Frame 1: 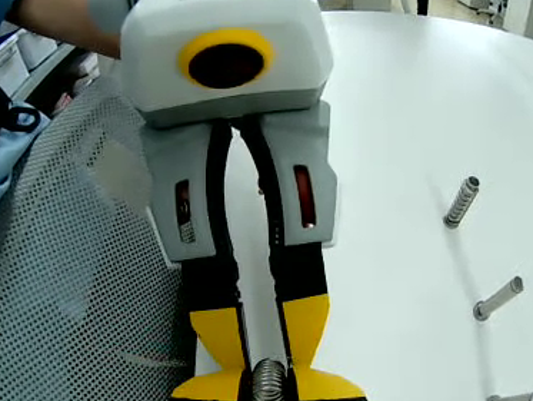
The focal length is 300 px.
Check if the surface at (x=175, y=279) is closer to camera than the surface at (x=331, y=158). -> yes
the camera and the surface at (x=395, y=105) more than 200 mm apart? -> yes
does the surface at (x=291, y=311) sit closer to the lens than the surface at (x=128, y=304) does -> yes
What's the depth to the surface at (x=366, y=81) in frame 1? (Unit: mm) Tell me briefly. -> Depth: 398 mm.
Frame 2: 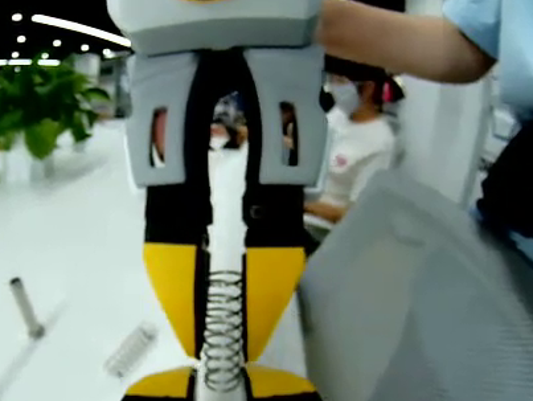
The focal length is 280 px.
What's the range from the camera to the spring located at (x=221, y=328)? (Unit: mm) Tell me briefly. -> I'd estimate 105 mm.
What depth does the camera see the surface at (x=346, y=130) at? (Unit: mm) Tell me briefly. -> Maybe 974 mm.
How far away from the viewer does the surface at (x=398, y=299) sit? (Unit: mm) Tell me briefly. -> Depth: 191 mm.
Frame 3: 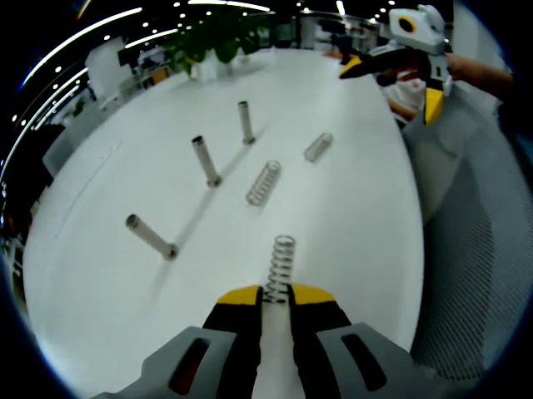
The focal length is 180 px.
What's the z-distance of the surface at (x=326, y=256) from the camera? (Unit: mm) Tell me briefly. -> 132 mm or so.
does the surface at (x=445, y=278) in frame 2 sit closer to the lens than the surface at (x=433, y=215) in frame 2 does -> yes
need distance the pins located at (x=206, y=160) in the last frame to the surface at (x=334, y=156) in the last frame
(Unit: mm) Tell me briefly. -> 147 mm
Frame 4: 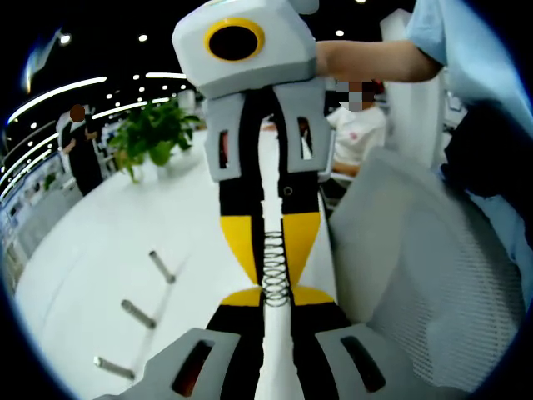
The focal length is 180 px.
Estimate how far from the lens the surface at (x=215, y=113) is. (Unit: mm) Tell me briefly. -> 102 mm, roughly.
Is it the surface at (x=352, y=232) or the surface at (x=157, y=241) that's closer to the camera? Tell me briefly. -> Going with the surface at (x=352, y=232).
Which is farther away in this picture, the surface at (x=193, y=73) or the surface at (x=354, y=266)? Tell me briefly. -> The surface at (x=354, y=266), it's more distant.
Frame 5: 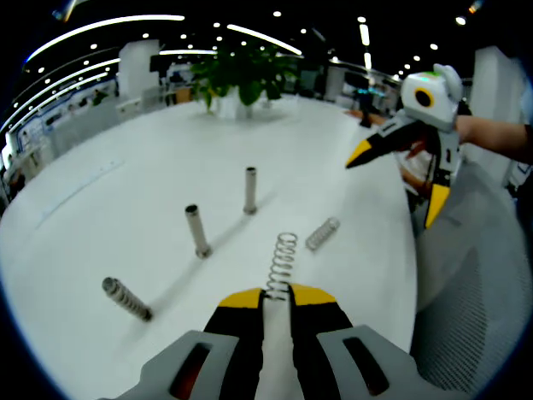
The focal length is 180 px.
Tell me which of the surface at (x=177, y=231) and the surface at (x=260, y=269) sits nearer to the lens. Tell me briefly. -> the surface at (x=260, y=269)
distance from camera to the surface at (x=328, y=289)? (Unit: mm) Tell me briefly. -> That's 145 mm.
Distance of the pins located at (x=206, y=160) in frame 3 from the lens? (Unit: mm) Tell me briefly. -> 155 mm or so.
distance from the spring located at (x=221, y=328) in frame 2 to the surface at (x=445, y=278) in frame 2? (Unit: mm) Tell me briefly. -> ~165 mm
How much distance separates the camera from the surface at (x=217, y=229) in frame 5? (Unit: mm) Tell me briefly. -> Maybe 196 mm.
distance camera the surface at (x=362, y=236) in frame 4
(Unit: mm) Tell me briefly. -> I'd estimate 210 mm.
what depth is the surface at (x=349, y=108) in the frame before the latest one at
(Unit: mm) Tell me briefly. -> About 819 mm.
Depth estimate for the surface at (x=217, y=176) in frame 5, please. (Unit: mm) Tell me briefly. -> About 282 mm from the camera.
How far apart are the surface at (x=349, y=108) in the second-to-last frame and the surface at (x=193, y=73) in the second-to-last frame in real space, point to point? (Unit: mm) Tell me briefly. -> Best guess: 1006 mm.
